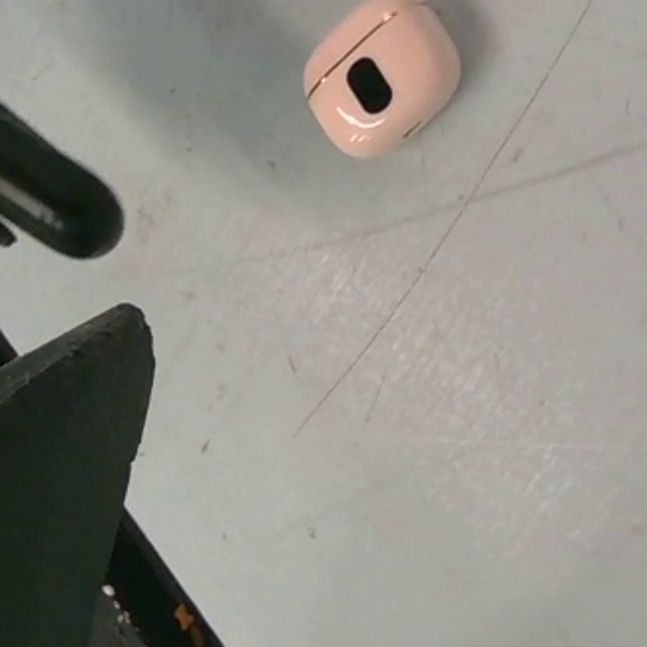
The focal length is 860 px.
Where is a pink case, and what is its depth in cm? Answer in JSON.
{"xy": [383, 72], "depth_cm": 27.3}
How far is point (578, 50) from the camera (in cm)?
26.5
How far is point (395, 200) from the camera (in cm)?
30.0
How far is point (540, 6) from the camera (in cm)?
27.1
